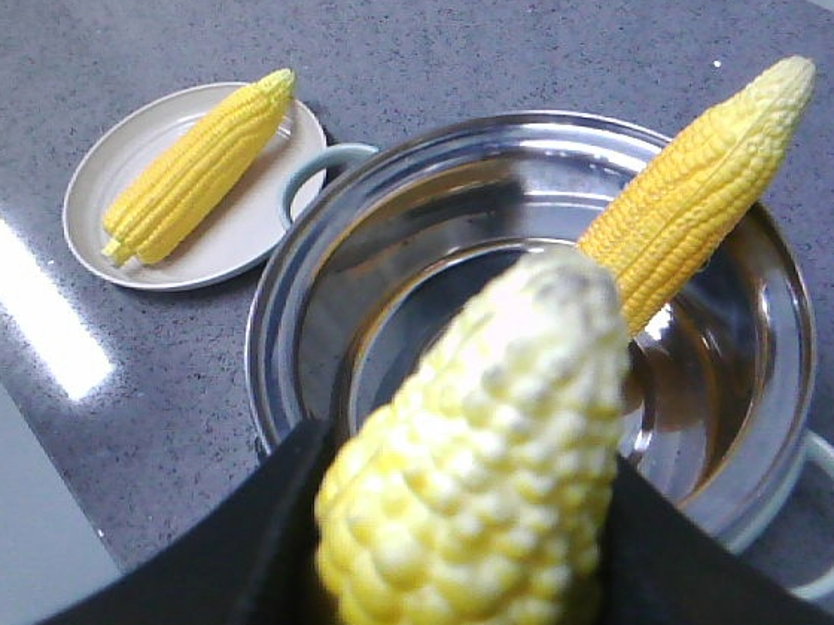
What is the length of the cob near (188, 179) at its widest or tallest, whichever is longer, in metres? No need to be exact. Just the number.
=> 0.19
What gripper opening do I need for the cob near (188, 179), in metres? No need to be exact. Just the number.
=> 0.05
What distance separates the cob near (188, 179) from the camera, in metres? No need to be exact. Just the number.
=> 0.52
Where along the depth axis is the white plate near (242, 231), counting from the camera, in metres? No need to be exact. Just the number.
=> 0.54
